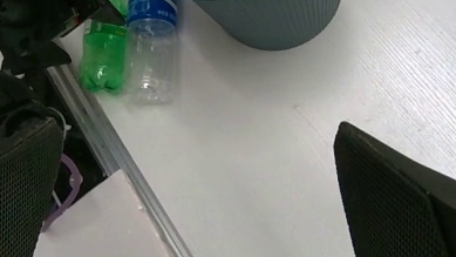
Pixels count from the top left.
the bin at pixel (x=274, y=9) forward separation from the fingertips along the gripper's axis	22.6 cm
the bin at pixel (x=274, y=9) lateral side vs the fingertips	right
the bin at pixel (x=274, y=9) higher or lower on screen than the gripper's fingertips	higher
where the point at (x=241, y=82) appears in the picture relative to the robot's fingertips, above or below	above
